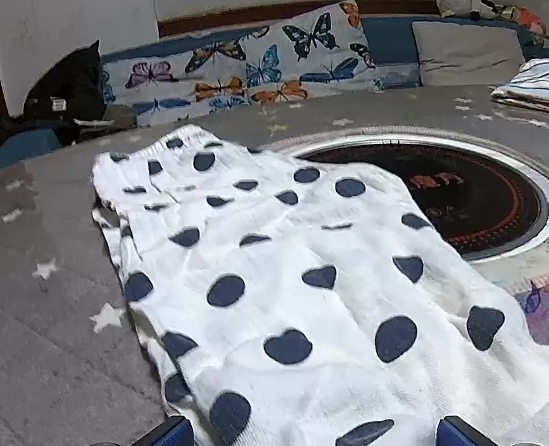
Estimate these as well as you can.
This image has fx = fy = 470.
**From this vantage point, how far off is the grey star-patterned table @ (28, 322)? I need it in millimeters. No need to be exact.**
Around 266 mm.

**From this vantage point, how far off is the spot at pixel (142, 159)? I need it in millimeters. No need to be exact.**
Around 441 mm.

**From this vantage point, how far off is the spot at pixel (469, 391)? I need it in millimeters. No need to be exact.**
Around 151 mm.

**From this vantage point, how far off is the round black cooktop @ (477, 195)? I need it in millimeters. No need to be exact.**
Around 355 mm.

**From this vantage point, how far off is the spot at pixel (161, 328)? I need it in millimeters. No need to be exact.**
Around 215 mm.

